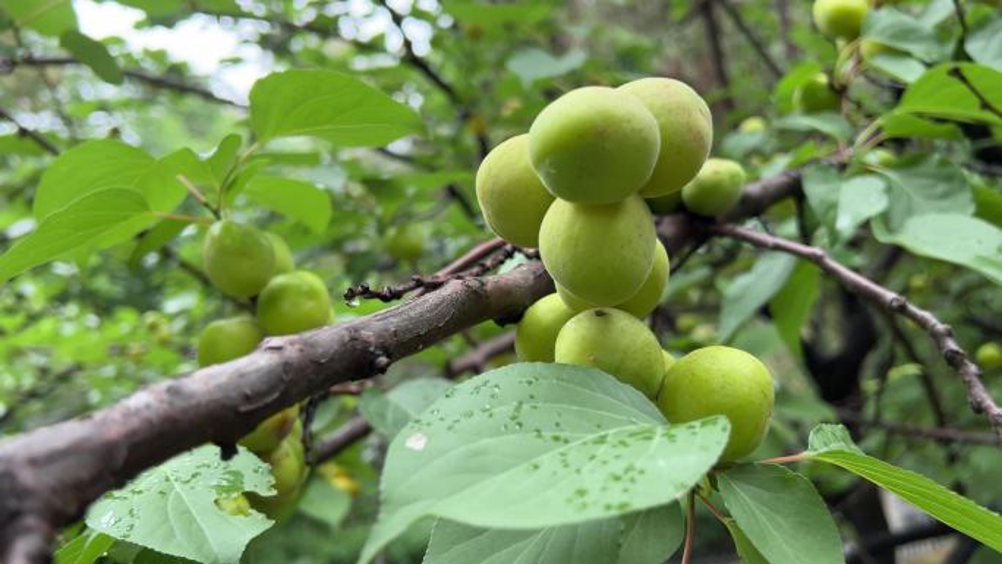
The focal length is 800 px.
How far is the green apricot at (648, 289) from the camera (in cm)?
22.6
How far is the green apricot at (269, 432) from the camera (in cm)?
26.8
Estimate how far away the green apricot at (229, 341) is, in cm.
28.2
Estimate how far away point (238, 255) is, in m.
0.289
